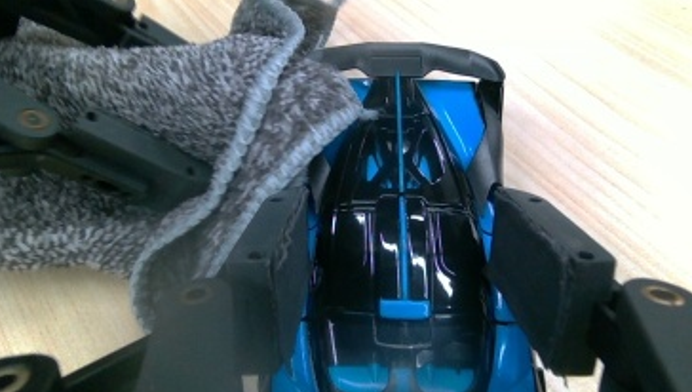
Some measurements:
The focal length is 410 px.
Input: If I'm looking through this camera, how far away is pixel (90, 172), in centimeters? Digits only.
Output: 10.8
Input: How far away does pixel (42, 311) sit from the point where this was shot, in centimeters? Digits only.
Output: 13.2
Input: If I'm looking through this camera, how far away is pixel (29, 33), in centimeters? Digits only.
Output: 12.8
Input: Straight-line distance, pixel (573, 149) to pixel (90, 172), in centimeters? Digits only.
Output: 15.7
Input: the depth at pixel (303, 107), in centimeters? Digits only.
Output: 11.8
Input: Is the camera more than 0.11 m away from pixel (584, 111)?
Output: yes
